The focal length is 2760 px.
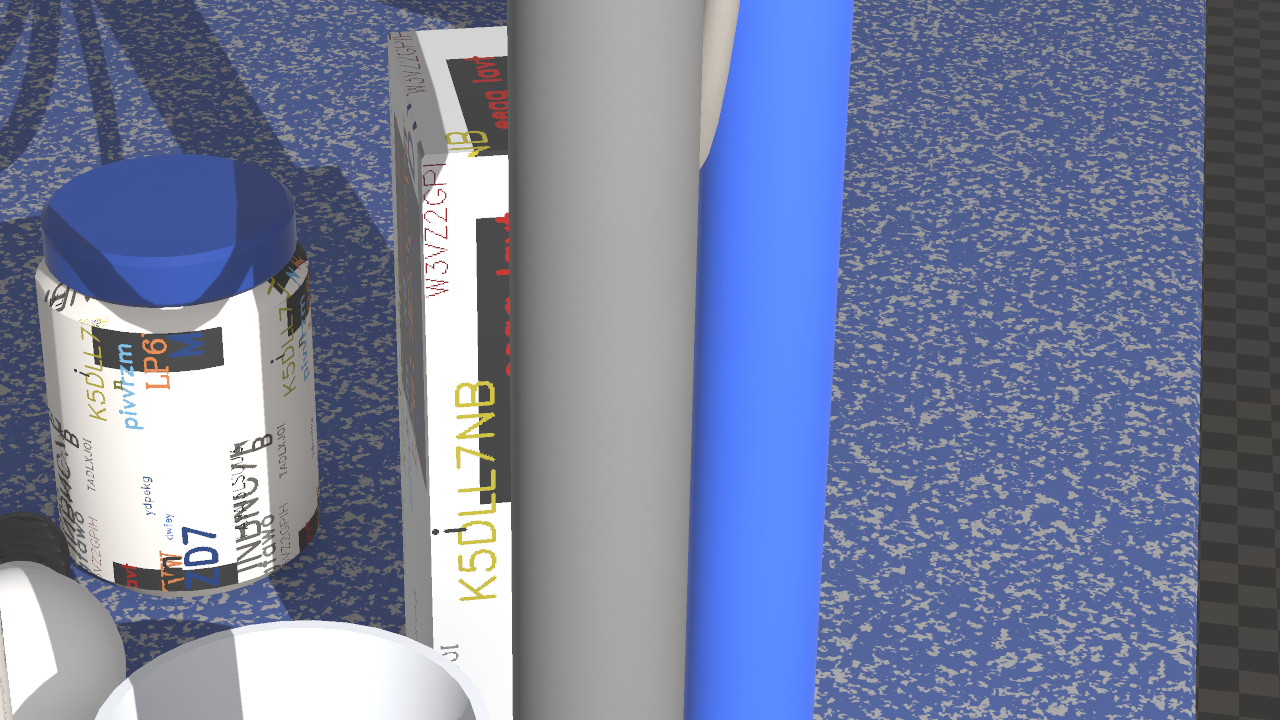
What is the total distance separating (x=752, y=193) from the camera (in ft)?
1.727

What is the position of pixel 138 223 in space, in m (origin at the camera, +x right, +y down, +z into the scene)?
(-0.134, -0.037, 0.740)

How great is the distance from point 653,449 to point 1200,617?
179.8 centimetres

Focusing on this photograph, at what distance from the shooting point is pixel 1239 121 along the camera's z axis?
2.875 metres

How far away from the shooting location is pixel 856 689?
743mm

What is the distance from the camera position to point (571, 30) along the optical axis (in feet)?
0.999

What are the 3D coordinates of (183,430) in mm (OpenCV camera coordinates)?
(-123, 19, 743)

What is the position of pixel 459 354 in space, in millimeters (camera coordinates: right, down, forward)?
(-39, -1, 596)

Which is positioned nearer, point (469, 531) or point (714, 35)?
point (714, 35)

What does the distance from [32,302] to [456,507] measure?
358mm

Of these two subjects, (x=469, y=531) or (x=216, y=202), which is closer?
(x=469, y=531)

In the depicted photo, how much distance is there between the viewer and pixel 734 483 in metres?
0.558

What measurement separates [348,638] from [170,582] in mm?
168

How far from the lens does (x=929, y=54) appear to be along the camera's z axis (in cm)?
113.0

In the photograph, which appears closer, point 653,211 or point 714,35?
point 653,211

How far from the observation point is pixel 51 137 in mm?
1045

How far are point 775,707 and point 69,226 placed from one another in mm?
261

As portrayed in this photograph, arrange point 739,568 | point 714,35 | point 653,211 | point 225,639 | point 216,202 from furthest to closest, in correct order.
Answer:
1. point 216,202
2. point 225,639
3. point 739,568
4. point 714,35
5. point 653,211

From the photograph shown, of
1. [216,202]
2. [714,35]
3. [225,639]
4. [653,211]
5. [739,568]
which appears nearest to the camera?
[653,211]

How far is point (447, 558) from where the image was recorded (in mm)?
621

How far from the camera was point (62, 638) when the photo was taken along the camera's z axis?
67.9cm

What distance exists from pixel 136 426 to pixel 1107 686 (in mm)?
271

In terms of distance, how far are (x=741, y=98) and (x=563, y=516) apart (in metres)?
0.197
